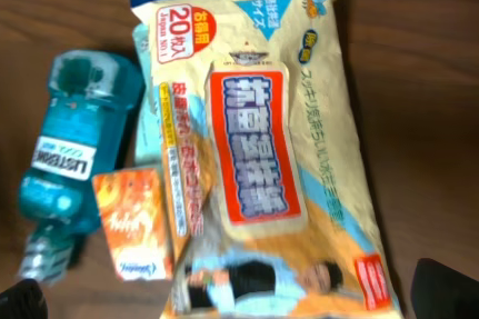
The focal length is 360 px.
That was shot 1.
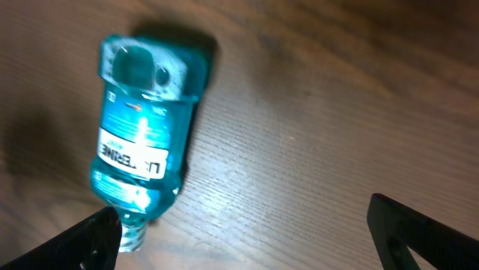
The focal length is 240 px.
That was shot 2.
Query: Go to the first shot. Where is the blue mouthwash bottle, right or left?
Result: left
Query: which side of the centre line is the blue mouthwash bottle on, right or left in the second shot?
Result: left
